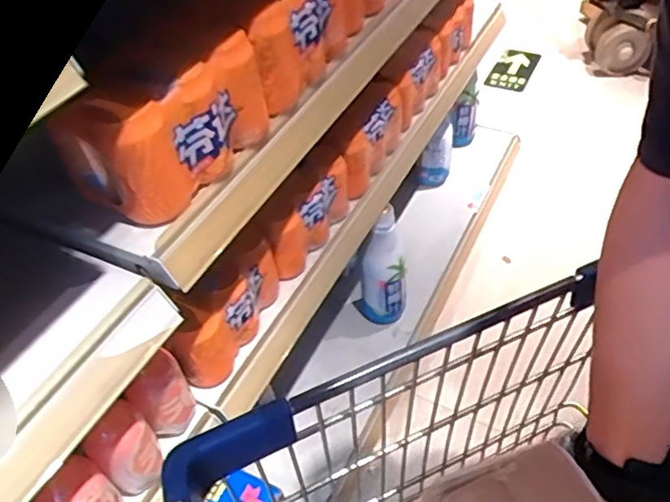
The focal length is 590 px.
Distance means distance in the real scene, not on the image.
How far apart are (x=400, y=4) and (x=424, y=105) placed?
0.297m

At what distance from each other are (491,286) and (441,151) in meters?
0.380

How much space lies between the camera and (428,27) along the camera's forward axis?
106.3 cm

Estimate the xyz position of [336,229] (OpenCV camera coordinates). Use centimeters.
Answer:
(0.2, -3.5, 94.1)

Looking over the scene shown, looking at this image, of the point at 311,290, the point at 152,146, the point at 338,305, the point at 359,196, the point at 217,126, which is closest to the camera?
the point at 152,146

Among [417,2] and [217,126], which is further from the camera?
[417,2]

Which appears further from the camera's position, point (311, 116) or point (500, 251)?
point (500, 251)

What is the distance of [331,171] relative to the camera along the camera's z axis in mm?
856

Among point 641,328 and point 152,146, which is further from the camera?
point 152,146

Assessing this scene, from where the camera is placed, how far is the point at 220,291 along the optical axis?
722 mm

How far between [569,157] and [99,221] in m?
1.784

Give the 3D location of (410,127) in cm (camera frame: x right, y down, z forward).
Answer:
(14.0, -22.9, 109.1)

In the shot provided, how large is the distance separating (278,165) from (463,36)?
77.6 cm

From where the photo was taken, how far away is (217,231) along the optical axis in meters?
0.577

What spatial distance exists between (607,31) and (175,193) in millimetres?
1950

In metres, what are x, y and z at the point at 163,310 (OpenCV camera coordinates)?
(-0.159, 0.056, 0.546)

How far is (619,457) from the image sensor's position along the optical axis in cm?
38.7

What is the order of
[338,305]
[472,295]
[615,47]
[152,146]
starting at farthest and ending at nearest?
[615,47]
[472,295]
[338,305]
[152,146]

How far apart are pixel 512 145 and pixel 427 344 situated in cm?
134.3

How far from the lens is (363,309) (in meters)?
1.289

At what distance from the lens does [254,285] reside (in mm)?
775

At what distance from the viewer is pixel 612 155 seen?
2.101 m

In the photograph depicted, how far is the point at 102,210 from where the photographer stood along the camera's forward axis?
1.952ft
